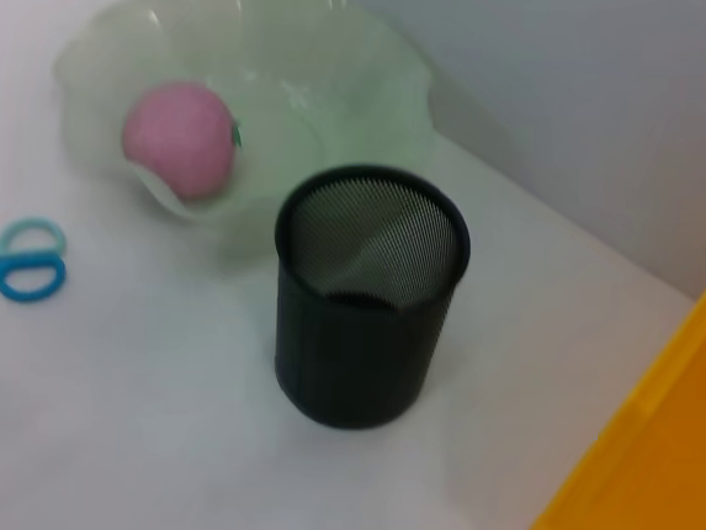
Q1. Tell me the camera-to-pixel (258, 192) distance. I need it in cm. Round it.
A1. 46

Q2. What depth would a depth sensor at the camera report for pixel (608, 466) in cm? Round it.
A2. 29

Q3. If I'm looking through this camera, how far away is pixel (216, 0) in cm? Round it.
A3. 49

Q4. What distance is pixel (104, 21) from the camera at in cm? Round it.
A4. 46

